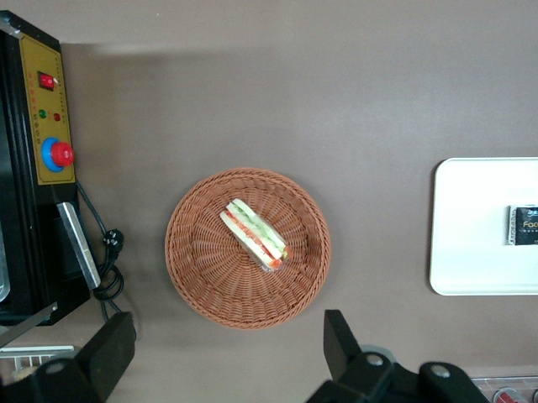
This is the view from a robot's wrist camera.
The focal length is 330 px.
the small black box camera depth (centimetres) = 60.0
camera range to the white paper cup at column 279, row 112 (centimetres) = Not found
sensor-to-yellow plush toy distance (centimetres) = Yellow plush toy not visible
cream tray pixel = column 471, row 219
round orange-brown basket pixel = column 201, row 277
